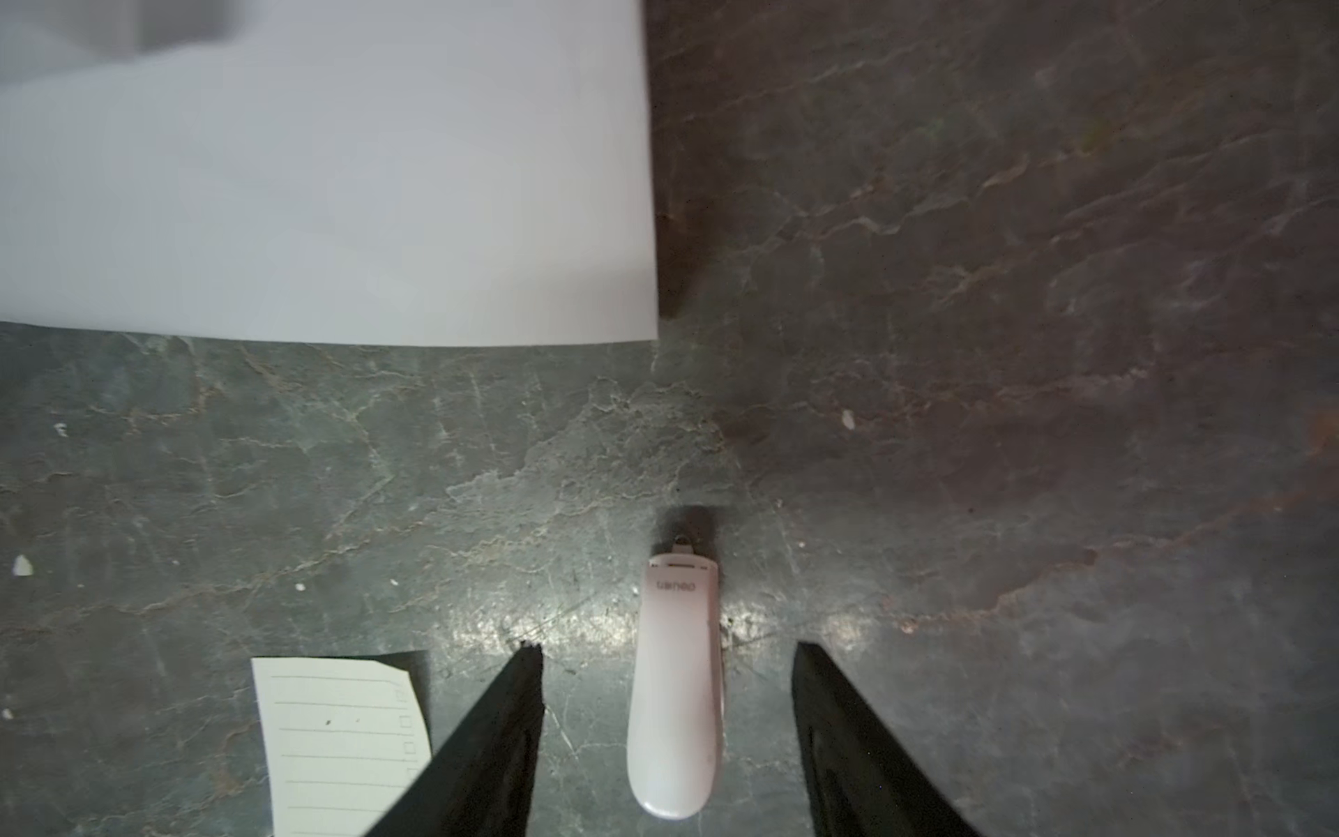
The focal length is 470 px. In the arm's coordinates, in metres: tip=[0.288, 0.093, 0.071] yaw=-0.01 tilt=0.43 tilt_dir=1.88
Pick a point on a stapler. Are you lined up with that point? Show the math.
Stapler: at (678, 688)
Where the gripper would land: (683, 593)
Offset right in the picture: about 0.000 m
Offset up in the picture: about -0.022 m
Picture right, in the arm's axes = (cos(yaw), sin(yaw)) = (cos(-0.01), sin(-0.01)) = (1.000, -0.010)
Picture up, in the arm's axes = (-sin(yaw), cos(yaw)) = (0.010, 1.000)
Move = offset right * picture right + offset up * picture up = 0.000 * (1.000, -0.010) + (-0.022) * (0.010, 1.000) = (0.000, -0.022) m
Target = tip + move = (0.288, 0.093) + (0.000, -0.022) = (0.288, 0.071) m
Distance to move = sqrt(0.000^2 + (-0.022)^2) = 0.022 m
Lined up (within 0.02 m)? 0.022 >= 0.02, so no
